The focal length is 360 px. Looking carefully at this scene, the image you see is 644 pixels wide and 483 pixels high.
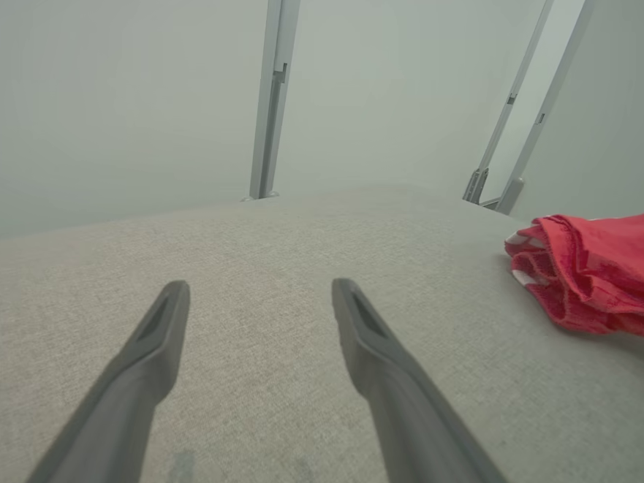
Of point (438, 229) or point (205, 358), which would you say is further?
point (438, 229)

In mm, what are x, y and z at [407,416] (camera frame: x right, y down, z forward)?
(15, 32, 65)

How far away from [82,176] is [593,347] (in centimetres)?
62.9

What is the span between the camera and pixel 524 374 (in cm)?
22.0

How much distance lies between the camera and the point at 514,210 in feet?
4.299

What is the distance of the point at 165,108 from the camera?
0.558 meters

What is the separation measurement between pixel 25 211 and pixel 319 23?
1.989 feet

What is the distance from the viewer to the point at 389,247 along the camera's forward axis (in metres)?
0.338

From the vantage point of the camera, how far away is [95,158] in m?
0.511

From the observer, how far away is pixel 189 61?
554 mm

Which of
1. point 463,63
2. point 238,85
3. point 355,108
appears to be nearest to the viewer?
point 238,85

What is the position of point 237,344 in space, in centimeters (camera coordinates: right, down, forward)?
(-4.6, 5.6, 18.7)

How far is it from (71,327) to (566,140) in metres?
1.343

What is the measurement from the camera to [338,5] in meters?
0.707

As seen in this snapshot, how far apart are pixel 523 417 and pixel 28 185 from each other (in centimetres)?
61.3

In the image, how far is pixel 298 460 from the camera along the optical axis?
0.139 metres

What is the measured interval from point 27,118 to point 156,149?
185 mm

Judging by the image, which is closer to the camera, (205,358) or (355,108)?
(205,358)

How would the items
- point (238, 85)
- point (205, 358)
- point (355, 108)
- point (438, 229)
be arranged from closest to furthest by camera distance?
1. point (205, 358)
2. point (438, 229)
3. point (238, 85)
4. point (355, 108)

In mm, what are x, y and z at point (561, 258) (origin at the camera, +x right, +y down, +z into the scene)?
(167, 12, 275)

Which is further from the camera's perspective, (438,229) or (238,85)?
(238,85)

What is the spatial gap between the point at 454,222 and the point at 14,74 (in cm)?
57.0

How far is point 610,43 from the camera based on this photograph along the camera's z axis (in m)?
1.053
